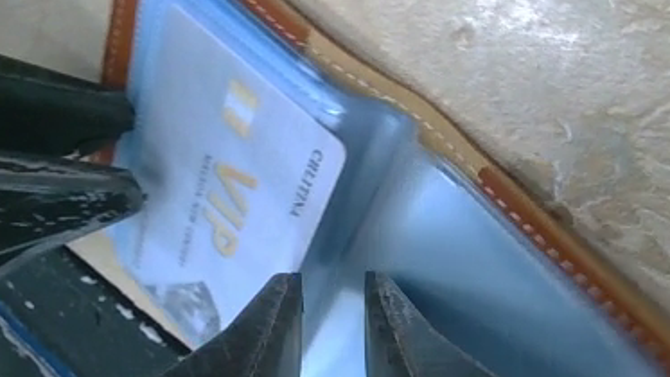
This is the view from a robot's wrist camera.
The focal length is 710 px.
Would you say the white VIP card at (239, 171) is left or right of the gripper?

left

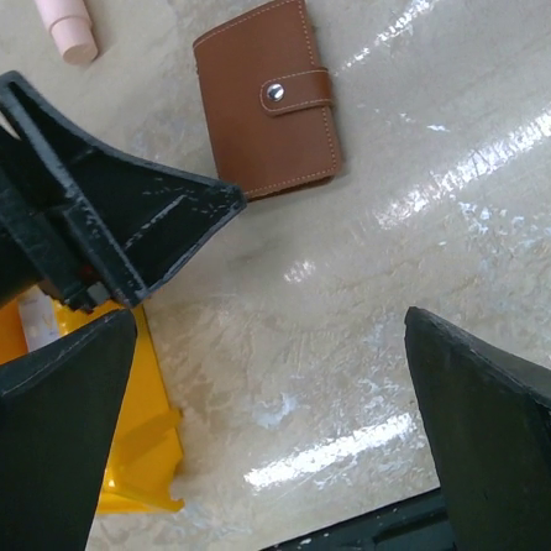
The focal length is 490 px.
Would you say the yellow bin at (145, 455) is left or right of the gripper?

left

